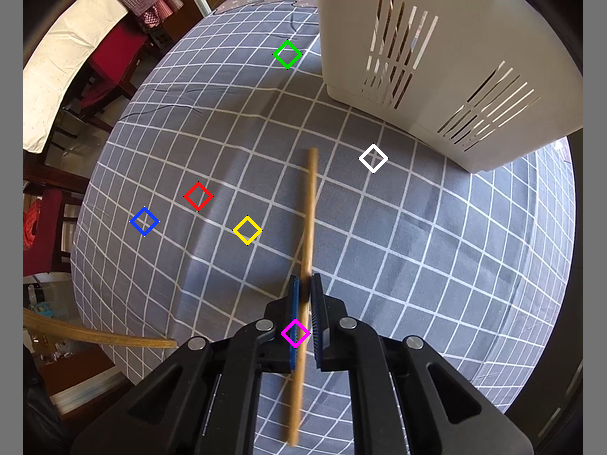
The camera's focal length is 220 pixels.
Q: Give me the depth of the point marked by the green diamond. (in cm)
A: 14.4 cm
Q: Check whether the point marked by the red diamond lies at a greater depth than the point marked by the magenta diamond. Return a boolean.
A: True
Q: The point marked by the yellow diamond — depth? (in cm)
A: 13.6 cm
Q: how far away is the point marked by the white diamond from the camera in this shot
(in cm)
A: 13.1 cm
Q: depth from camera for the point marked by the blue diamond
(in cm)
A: 14.7 cm
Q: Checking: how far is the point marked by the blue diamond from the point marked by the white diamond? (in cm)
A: 18.4 cm
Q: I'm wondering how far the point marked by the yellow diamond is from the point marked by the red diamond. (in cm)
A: 4.7 cm
